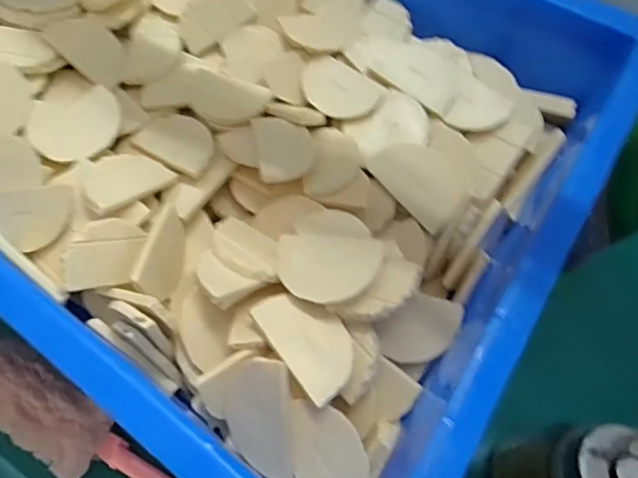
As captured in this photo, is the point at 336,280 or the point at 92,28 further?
the point at 92,28

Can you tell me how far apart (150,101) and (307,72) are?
0.129 metres

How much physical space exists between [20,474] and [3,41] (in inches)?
15.66

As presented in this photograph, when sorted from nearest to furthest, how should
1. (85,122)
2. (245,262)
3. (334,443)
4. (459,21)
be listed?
(334,443), (245,262), (85,122), (459,21)

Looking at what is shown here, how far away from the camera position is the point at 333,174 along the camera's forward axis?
0.386 metres

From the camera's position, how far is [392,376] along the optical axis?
0.347 m

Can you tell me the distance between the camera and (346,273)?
0.334 meters

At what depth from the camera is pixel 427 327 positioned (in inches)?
14.30

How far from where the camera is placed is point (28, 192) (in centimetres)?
36.4

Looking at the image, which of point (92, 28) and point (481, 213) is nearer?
point (481, 213)

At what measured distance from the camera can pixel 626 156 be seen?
0.442 meters

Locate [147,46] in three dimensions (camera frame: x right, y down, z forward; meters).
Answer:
(-0.146, -0.164, 0.438)

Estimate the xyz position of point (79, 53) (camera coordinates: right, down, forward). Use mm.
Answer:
(-197, -153, 420)

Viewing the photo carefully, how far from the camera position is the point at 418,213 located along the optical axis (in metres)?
0.388

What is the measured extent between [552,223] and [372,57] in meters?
0.189

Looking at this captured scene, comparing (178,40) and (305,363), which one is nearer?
(305,363)

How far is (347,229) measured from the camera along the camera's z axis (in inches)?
13.97

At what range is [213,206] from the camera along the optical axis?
16.22 inches

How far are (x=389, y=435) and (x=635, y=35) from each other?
1.045 feet

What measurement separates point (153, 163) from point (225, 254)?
0.098 meters

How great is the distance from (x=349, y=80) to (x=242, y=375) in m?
0.236

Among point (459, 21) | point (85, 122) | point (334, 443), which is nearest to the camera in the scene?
point (334, 443)

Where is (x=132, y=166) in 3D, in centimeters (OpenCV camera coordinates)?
(-13.7, -5.4, 38.5)
